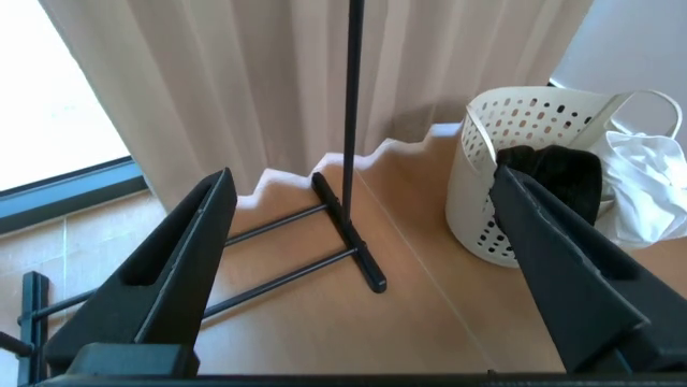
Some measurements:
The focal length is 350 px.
Q1. Is it the point at 429,204 or the point at 628,140 that's closer to the camera?
A1. The point at 628,140, I think.

Q2. How far does the point at 332,154 lie from the point of view of this shot? Roughly is fine.
A2. I'd estimate 1164 millimetres.

Q3. What's the z-distance of the point at 477,159 from the camera? Roughly is fine.
A3. About 824 millimetres.

Q4. Please tell me the depth of the point at 179,48 as seen from the camera. Roughly is fine.
A4. Close to 685 millimetres.

Q5. What's the distance from my viewpoint to the point at 395,105? Roughly is fine.
A5. Its depth is about 1094 millimetres.

Q6. Along the viewing direction, how far away is the point at 657,104? Roughly is fine.
A6. It's 1070 millimetres away.

Q7. distance the point at 477,159 and the point at 179,48
Roughly is fine.
A7. roughly 679 millimetres

